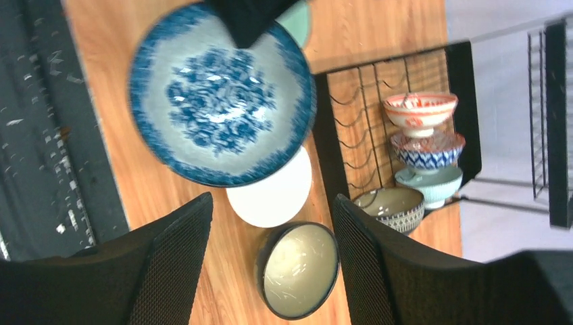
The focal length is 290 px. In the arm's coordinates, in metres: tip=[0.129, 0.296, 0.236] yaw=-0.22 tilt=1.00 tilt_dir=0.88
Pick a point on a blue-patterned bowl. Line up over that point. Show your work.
Blue-patterned bowl: at (223, 98)
Where the gripper would land: (230, 189)
Error right in the image: about 0.013 m, ignoring height (the point only appears left of the landing spot because of the viewpoint)
Error up in the image: about 0.066 m
Image right, in the arm's axes = (cos(yaw), sin(yaw)) = (cos(-0.22), sin(-0.22)) = (0.976, -0.218)
Image up, in the arm's axes = (-sin(yaw), cos(yaw)) = (0.218, 0.976)
Move = error right * image right + error up * image up = 0.013 * (0.976, -0.218) + 0.066 * (0.218, 0.976) = (0.027, 0.062) m
New position = tip + move = (0.129, 0.296) + (0.027, 0.062) = (0.156, 0.358) m
Distance to move = sqrt(0.027^2 + 0.062^2) = 0.068 m
Already lined up (within 0.02 m)? 0.068 >= 0.02, so no
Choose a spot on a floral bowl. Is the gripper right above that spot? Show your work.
Floral bowl: at (418, 111)
Where the gripper would land: (230, 189)
Error right in the image: about 0.344 m
Error up in the image: about 0.088 m
Image right, in the arm's axes = (cos(yaw), sin(yaw)) = (cos(-0.22), sin(-0.22)) = (0.976, -0.218)
Image up, in the arm's axes = (-sin(yaw), cos(yaw)) = (0.218, 0.976)
Move = error right * image right + error up * image up = 0.344 * (0.976, -0.218) + 0.088 * (0.218, 0.976) = (0.355, 0.011) m
New position = tip + move = (0.129, 0.296) + (0.355, 0.011) = (0.484, 0.307) m
Distance to move = sqrt(0.355^2 + 0.011^2) = 0.355 m
Lined up (within 0.02 m)? 0.355 >= 0.02, so no
